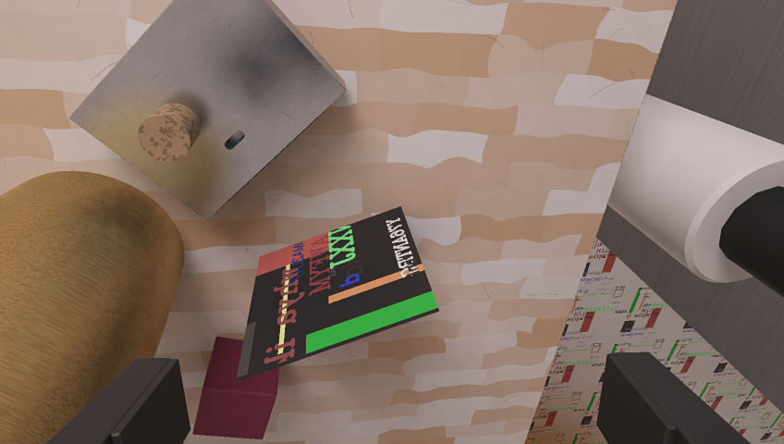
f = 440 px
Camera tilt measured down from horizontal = 59°
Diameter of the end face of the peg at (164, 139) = 2cm
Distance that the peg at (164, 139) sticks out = 2cm
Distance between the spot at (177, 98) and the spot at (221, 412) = 17cm
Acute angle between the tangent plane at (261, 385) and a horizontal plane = 90°
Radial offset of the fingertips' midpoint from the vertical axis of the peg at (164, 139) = 7cm
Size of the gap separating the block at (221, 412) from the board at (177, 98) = 9cm
